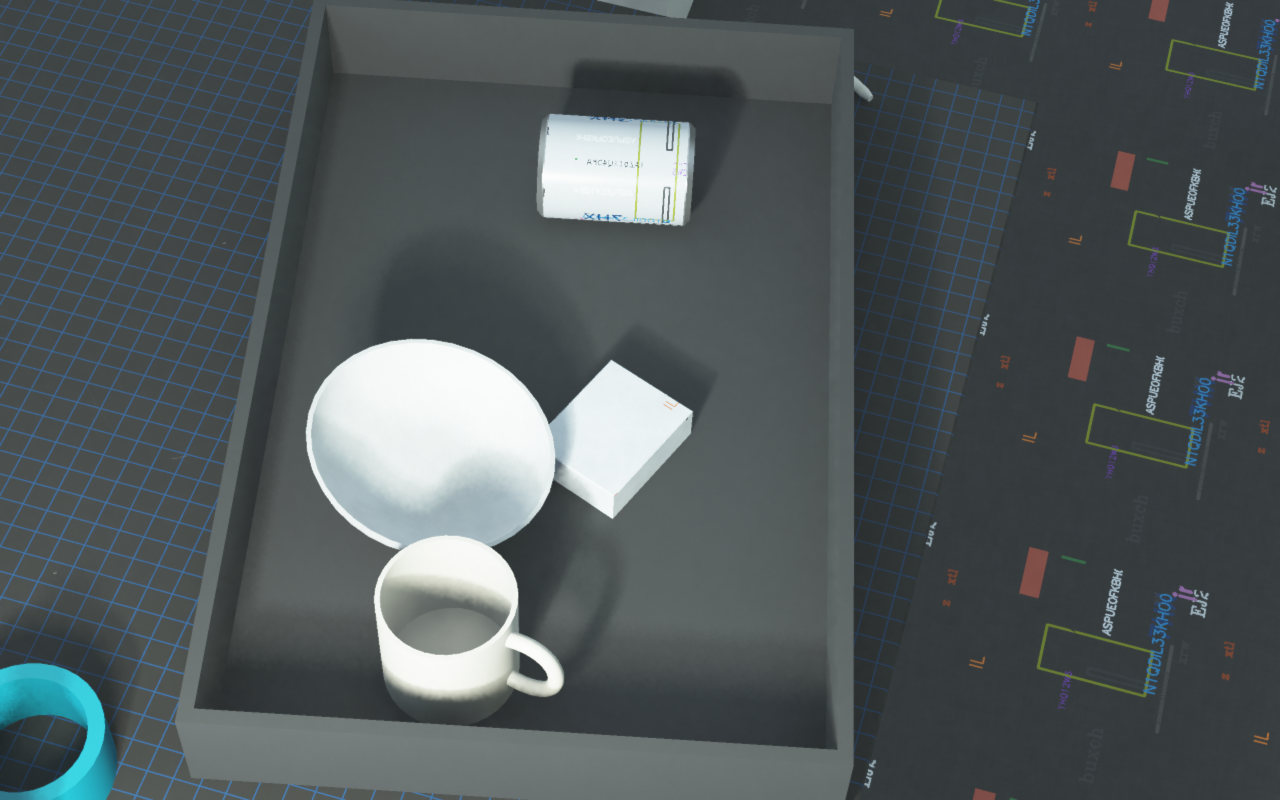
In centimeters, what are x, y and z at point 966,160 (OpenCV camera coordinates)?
(24.6, -18.0, 171.4)

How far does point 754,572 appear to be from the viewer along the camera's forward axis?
4.910 feet

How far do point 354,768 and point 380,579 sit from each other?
0.115 metres

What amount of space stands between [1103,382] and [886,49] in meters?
0.589

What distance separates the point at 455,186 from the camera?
66.10 inches

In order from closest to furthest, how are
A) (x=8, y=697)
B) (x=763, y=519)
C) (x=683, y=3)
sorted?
1. (x=8, y=697)
2. (x=763, y=519)
3. (x=683, y=3)

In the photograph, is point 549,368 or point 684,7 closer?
point 549,368

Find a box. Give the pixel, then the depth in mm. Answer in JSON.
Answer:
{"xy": [616, 437], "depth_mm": 1521}

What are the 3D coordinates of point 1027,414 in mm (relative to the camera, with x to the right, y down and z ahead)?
(461, 17, 2712)

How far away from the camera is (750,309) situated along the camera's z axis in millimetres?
1622

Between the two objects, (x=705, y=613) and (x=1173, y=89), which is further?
(x=1173, y=89)

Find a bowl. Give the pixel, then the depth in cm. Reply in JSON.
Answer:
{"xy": [429, 444], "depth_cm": 150.4}

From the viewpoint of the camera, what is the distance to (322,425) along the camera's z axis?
146.7cm

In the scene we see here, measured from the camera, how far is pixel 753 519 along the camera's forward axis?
152.0 centimetres

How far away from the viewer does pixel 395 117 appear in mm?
1716

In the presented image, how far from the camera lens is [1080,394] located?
273.1 cm

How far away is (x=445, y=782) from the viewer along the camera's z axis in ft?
4.553

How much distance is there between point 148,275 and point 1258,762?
4.588 ft

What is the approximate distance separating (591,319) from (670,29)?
235 millimetres
